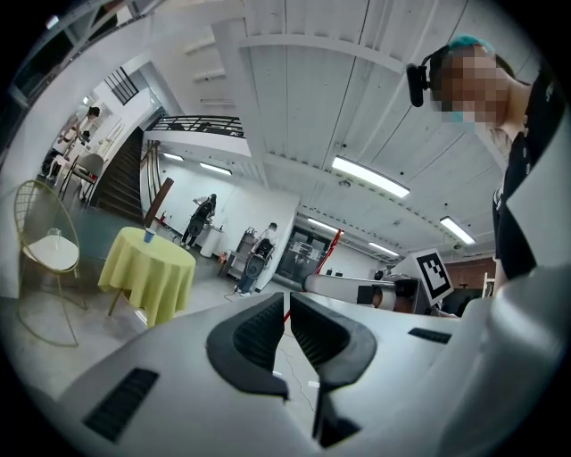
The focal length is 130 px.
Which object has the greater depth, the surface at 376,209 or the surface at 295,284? The surface at 295,284.
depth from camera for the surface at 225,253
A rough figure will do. Approximately 3.2 meters.
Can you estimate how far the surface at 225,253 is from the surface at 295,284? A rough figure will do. Approximately 3.1 meters.
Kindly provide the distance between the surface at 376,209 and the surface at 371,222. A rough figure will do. Approximately 0.8 meters.
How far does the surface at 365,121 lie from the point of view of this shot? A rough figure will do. Approximately 1.2 meters.
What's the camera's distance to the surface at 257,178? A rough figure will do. Approximately 3.7 meters.
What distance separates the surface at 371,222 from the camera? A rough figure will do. Approximately 3.4 meters.
